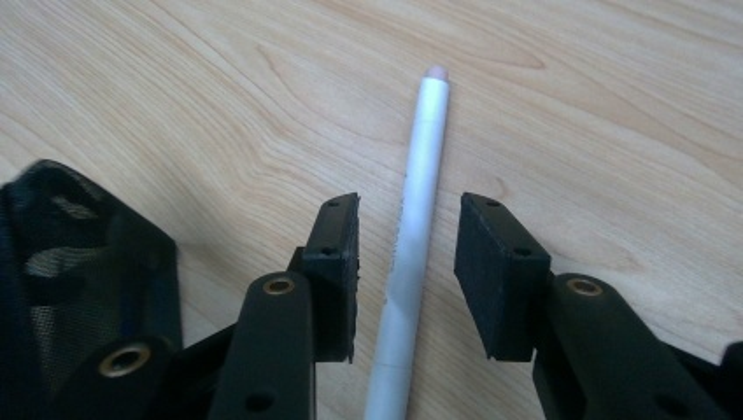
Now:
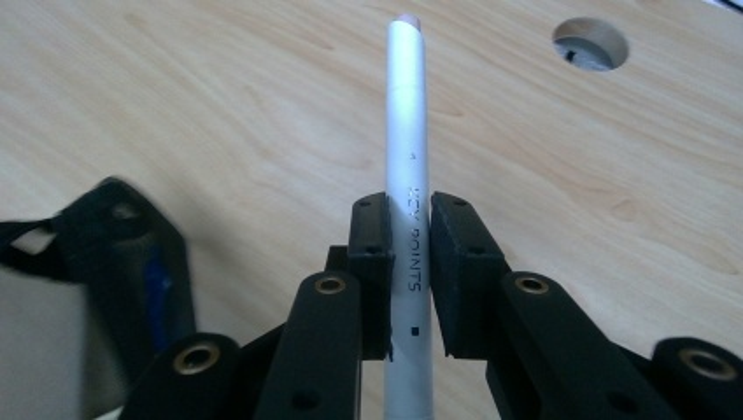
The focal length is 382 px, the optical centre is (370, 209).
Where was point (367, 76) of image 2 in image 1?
[411, 23]
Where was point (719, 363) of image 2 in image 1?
on the gripper
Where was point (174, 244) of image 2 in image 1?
[146, 254]
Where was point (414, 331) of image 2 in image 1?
moved
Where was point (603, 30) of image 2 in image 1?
out of view
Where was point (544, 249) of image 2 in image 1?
[684, 255]
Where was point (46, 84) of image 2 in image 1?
[29, 58]
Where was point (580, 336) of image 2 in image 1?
on the gripper
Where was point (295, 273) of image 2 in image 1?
hidden
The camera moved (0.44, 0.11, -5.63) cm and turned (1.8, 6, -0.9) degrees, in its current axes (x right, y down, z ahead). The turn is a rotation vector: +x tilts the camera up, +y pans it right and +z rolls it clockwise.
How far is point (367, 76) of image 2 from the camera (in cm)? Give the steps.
Match in image 1: (411, 23)
Lens distortion: small
Without the rotation = (411, 23) rotated by (-1.8, -6, 0.9) degrees = (373, 39)
Disparity in y = 39 - 76 = -37 px
Pixels from centre = 39 - 209 = -170 px
Depth = (focal length * move down - pixels from centre * move ahead) / disparity = (382 * 0.11 - (-170) * (-5.63)) / (-37) = (42.02 - 957.1) / (-37) = -915.08 / (-37) = 24.7 cm
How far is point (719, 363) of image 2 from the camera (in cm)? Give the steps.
Match in image 1: it moves with the camera, so can't triangulate
Depth by eye: about 5.6 cm
